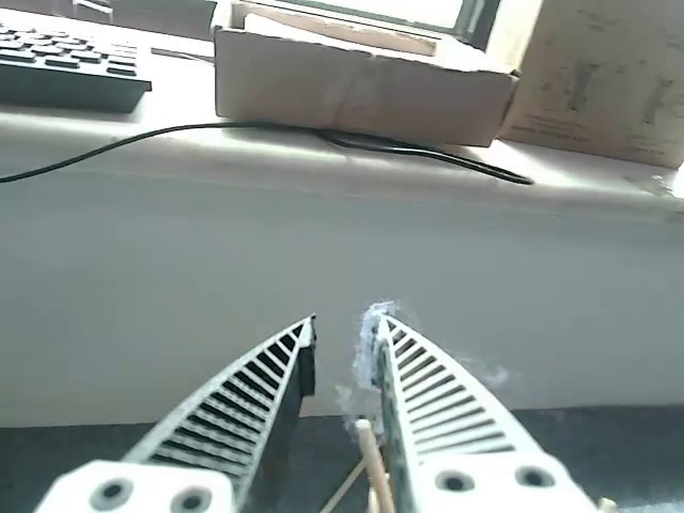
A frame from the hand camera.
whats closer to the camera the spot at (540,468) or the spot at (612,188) Between the spot at (540,468) and the spot at (612,188), the one closer to the camera is the spot at (540,468).
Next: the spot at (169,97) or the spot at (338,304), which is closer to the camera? Of the two, the spot at (169,97) and the spot at (338,304), the one nearest the camera is the spot at (169,97).
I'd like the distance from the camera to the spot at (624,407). The depth of the spot at (624,407) is 544 mm.
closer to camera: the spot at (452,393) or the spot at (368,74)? Measured from the camera, the closer of the spot at (452,393) and the spot at (368,74) is the spot at (452,393).
